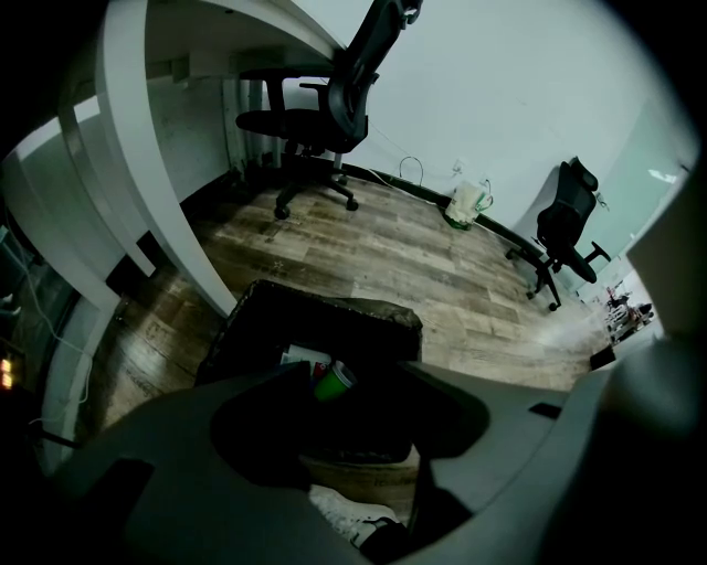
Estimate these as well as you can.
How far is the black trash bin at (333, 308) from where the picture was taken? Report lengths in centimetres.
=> I'd estimate 23.6 cm.
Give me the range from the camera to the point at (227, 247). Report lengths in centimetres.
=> About 59.9 cm from the camera.
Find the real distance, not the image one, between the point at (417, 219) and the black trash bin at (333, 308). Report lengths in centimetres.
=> Somewhere around 102.4 cm.
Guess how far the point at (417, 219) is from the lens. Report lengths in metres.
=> Roughly 1.038 m.
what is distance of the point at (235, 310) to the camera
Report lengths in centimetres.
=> Maybe 19.7 cm.
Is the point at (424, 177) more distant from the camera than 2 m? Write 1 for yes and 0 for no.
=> 0
